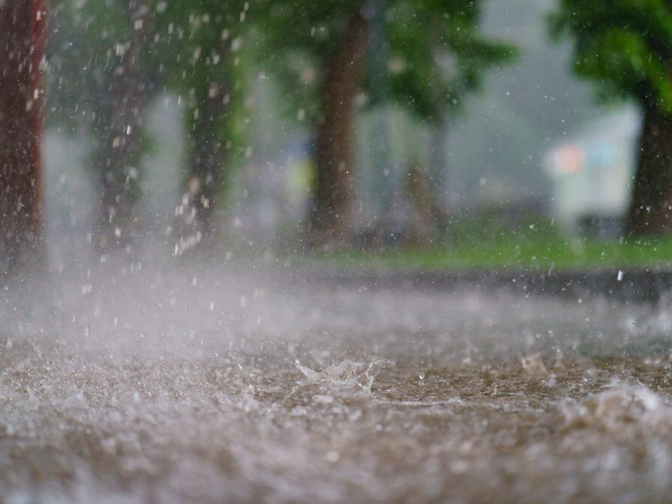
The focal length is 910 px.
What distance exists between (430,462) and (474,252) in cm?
978

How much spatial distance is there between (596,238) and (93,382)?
33.5 ft

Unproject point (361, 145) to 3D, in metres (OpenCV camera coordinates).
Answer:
(0.52, -2.12, 18.21)

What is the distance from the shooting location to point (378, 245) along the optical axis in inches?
510

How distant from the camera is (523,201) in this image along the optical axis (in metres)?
19.9

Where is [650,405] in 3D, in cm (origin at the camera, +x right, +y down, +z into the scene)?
(99, 48, 284)

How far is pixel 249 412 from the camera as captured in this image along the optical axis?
9.78ft

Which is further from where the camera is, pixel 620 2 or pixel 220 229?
pixel 220 229

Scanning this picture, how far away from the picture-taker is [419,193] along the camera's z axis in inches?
563

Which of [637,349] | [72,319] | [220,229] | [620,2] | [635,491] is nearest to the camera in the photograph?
[635,491]

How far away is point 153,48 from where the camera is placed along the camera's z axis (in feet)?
46.2

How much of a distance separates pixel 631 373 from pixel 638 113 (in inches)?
328

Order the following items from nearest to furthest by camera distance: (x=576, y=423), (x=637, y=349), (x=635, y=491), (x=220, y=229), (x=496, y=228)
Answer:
1. (x=635, y=491)
2. (x=576, y=423)
3. (x=637, y=349)
4. (x=220, y=229)
5. (x=496, y=228)

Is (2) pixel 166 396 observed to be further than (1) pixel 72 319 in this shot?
No

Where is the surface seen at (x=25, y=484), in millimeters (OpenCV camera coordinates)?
(-738, 553, 2180)

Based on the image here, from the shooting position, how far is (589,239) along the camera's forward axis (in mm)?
12454

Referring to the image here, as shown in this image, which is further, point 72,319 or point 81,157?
point 81,157

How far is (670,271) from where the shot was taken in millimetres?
6792

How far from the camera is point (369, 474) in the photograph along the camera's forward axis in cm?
218

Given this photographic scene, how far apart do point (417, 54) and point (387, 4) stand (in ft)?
3.33

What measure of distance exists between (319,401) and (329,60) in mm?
10703

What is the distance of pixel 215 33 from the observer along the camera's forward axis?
572 inches

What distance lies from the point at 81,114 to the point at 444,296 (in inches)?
468
